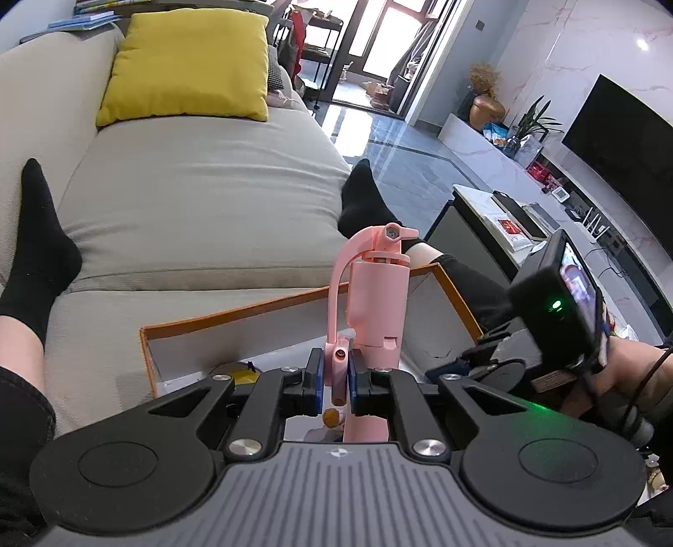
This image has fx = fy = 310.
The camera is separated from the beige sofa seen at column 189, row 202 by 41.1 cm.
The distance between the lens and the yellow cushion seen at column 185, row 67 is 53.4 cm.
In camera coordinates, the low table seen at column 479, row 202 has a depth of 83.2 cm.
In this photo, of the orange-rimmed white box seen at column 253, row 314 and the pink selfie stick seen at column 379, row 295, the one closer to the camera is the pink selfie stick.
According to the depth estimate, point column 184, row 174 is 44.7 cm from the camera.
